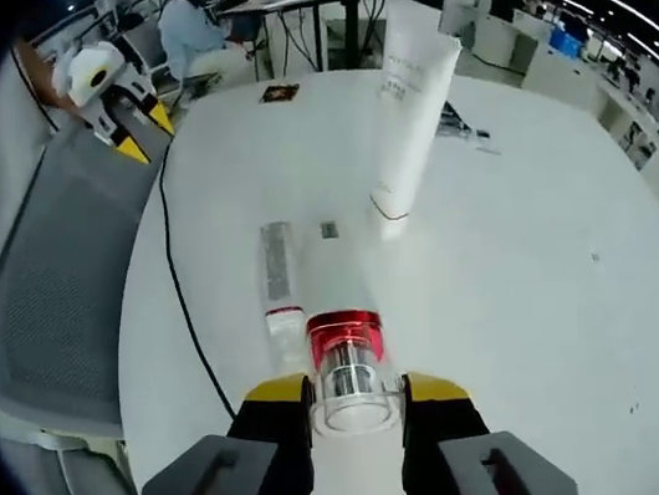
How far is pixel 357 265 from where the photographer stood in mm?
236

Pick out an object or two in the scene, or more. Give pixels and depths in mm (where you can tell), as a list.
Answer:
- red band (345,336)
- white tube (409,117): 134 mm

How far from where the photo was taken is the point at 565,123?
388 mm

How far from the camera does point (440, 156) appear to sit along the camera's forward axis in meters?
0.306

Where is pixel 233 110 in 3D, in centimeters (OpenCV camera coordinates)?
(-17.6, -24.3, 40.1)

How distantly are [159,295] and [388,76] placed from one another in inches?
11.04

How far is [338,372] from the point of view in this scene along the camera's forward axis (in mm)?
100

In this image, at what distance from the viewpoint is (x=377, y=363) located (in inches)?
4.05

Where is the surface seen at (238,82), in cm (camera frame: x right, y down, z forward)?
(-60.9, -104.8, 137.0)

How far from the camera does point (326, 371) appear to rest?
103 mm

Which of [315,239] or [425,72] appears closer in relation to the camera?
[425,72]

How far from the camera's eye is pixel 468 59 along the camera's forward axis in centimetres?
236.1

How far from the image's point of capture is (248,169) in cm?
31.0

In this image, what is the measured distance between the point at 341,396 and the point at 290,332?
0.099 meters

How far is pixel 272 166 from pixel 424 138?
0.692 feet

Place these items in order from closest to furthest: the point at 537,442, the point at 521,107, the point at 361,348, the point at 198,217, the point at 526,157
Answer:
1. the point at 361,348
2. the point at 537,442
3. the point at 198,217
4. the point at 526,157
5. the point at 521,107

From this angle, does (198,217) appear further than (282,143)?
No

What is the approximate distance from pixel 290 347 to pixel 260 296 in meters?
0.053
